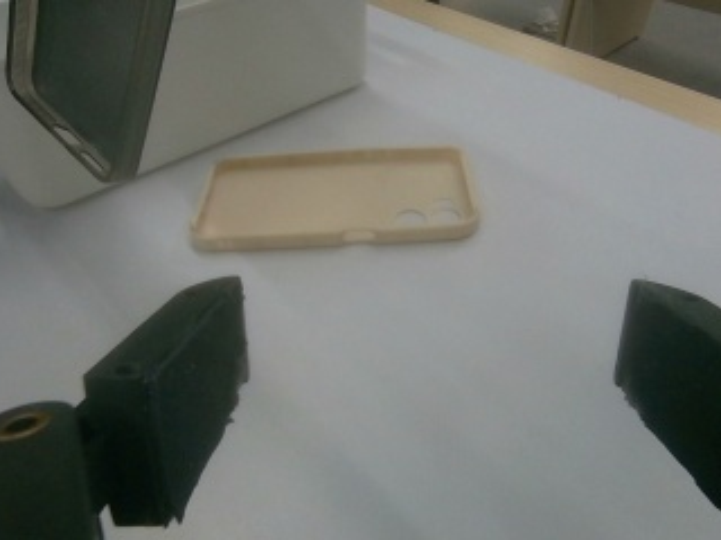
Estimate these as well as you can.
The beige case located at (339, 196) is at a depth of 12 inches.
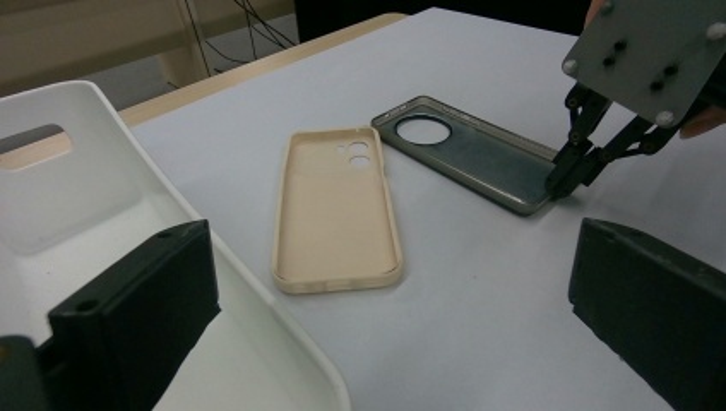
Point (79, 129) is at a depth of 9 inches.
